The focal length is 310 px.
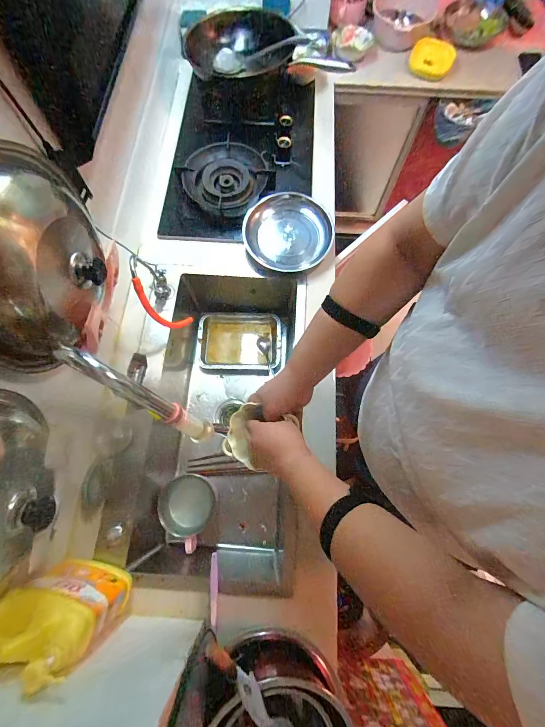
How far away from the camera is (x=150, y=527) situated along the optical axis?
2.454 feet

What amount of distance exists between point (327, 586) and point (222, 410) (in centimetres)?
50.8

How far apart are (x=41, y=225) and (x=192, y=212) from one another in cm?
46.4

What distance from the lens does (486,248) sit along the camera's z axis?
272mm

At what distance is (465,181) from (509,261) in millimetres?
104

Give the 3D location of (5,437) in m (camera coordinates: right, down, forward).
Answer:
(-0.353, 0.098, 0.414)

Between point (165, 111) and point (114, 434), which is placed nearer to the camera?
point (114, 434)

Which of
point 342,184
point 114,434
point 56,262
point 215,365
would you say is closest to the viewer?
point 56,262

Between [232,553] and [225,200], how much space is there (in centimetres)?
94.3

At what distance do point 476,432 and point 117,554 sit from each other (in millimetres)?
728

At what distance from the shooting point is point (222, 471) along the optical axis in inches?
34.49

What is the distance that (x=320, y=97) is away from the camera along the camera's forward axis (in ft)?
3.696

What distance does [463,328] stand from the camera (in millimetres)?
310

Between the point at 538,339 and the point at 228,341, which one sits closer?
the point at 538,339

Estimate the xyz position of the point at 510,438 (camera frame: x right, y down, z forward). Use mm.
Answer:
(176, 56, 233)

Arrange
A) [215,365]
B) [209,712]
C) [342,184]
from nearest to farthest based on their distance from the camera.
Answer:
[209,712]
[215,365]
[342,184]

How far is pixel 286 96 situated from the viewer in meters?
1.050

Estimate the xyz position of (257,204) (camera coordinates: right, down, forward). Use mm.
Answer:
(-40, -434, 857)

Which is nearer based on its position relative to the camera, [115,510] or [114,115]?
[115,510]

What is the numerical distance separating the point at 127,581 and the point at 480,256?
736mm

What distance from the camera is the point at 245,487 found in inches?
34.75

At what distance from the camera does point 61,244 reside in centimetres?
52.7

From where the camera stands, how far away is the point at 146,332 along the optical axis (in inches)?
32.49
